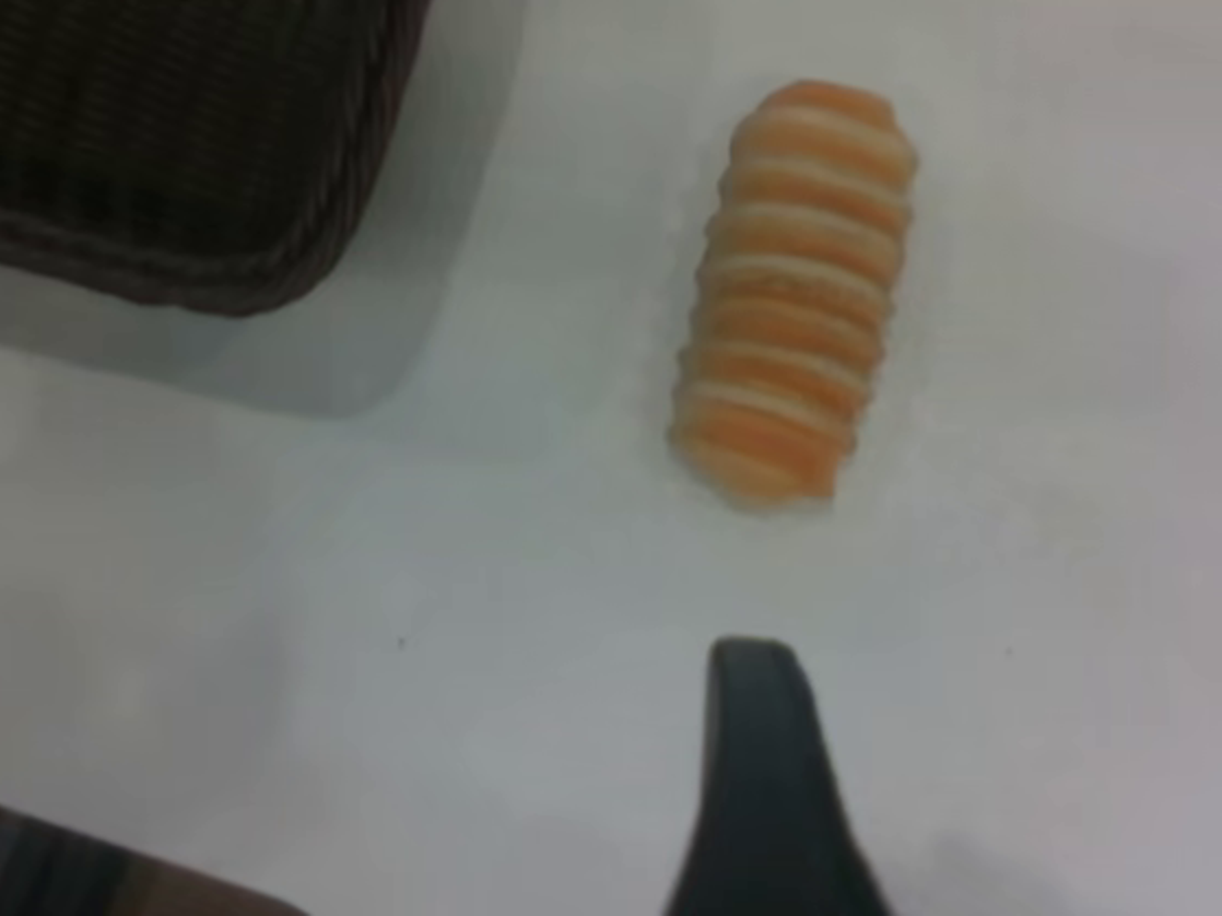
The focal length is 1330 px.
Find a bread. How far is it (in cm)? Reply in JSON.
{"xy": [807, 232], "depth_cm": 42.2}
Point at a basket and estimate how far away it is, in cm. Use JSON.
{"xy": [112, 79], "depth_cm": 50.3}
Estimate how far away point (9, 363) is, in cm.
48.6
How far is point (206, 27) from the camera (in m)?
0.506
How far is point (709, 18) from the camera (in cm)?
50.1
